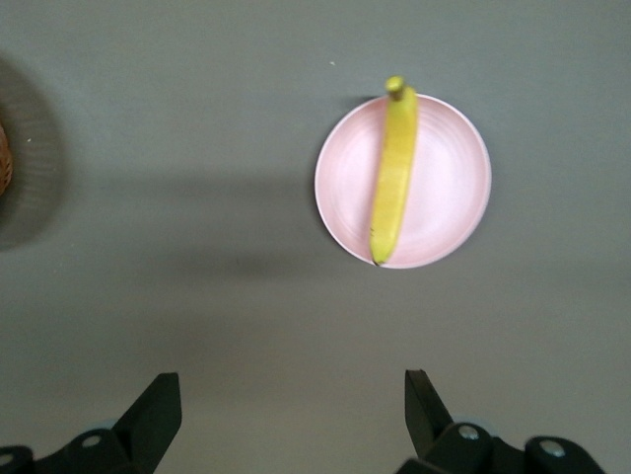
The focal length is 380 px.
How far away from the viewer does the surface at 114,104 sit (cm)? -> The surface at 114,104 sits about 45 cm away.
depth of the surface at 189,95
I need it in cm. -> It's roughly 44 cm from the lens.
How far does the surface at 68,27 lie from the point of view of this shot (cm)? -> The camera is 43 cm from the surface at 68,27.
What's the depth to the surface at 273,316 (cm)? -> 50 cm from the camera.
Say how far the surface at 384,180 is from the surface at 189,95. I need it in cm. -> Roughly 25 cm in a straight line.
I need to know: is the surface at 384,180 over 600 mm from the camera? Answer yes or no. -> No.
